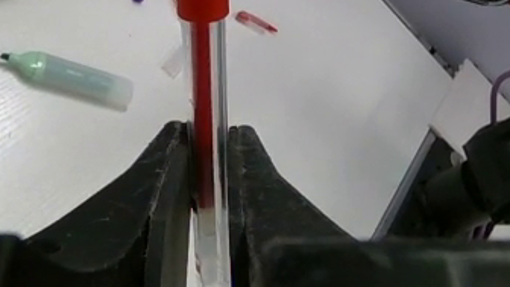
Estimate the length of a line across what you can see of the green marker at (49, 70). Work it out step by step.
Real size ≈ 10.3 cm
Edge pixels: (0, 56), (131, 96)
Size in pixels = √((131 - 0)² + (96 - 56)²) = 137 px
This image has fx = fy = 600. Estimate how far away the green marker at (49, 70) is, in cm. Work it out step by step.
Distance = focal length · real size / size in pixels = 600 · 10.3 / 137 = 45.1 cm
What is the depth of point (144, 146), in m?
0.47
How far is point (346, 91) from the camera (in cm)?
65.1
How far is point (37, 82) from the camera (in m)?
0.44
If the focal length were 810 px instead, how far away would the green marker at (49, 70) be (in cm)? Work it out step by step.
Distance = focal length · real size / size in pixels = 810 · 10.3 / 137 = 60.9 cm
